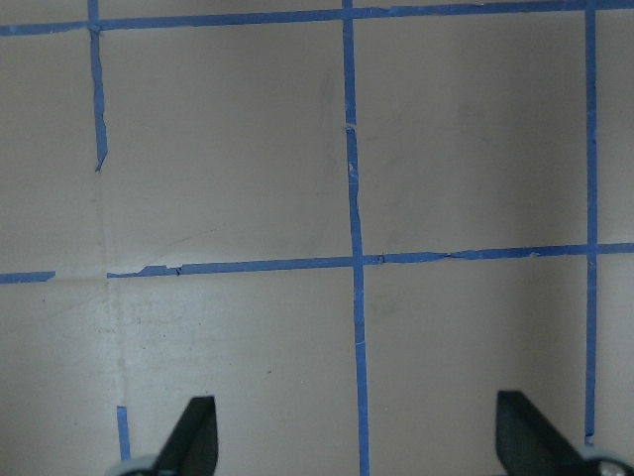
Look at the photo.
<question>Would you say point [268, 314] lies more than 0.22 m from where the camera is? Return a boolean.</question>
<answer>true</answer>
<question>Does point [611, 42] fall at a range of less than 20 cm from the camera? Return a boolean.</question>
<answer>false</answer>
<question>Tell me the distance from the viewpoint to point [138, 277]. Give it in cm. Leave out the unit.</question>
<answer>46</answer>
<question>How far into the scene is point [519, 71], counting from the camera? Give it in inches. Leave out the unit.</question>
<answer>18</answer>
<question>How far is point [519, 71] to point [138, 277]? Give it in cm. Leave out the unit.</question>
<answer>43</answer>
